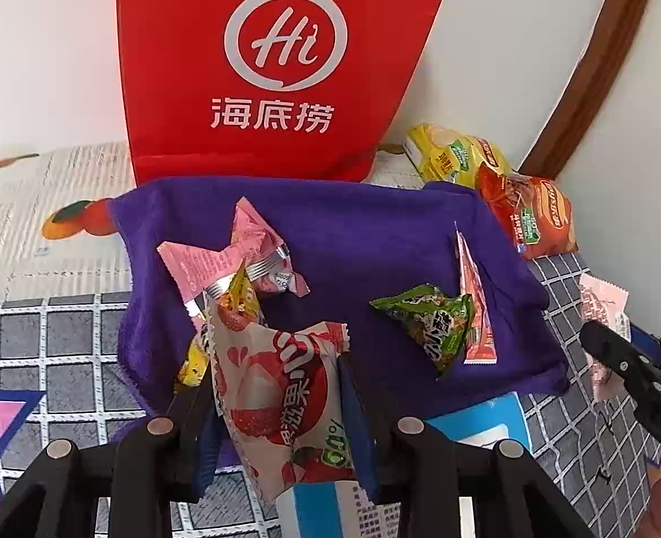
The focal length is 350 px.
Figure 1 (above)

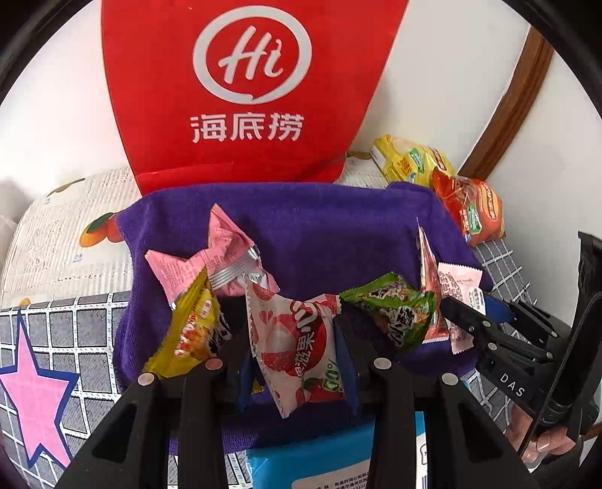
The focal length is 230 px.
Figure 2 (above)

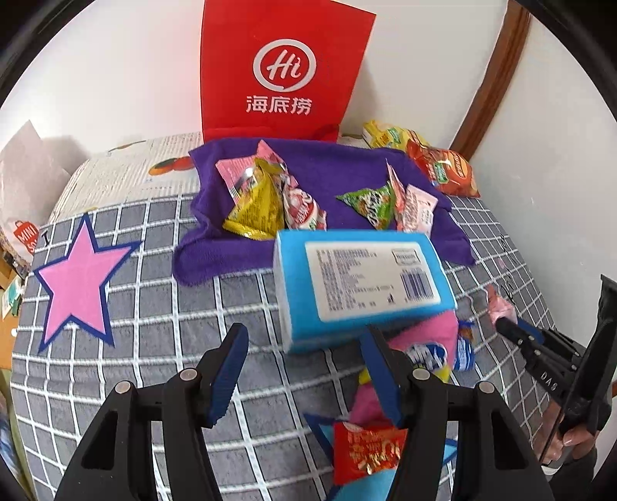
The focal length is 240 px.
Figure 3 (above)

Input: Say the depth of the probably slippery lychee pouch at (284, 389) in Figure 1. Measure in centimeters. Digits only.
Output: 10.3
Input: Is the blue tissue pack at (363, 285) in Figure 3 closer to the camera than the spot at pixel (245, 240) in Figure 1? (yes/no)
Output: yes
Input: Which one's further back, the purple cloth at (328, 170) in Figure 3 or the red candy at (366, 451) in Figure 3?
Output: purple cloth
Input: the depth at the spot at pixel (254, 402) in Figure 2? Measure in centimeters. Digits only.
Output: 13.9
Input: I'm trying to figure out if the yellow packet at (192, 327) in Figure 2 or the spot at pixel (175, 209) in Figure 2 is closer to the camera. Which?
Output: yellow packet at (192, 327) in Figure 2
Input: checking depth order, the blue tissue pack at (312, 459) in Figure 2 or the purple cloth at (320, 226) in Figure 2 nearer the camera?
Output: blue tissue pack
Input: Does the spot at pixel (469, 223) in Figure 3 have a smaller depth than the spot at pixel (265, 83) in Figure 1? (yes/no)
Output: no
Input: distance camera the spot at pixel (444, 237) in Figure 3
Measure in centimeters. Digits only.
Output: 28.9
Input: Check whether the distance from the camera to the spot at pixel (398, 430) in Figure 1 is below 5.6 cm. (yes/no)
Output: no
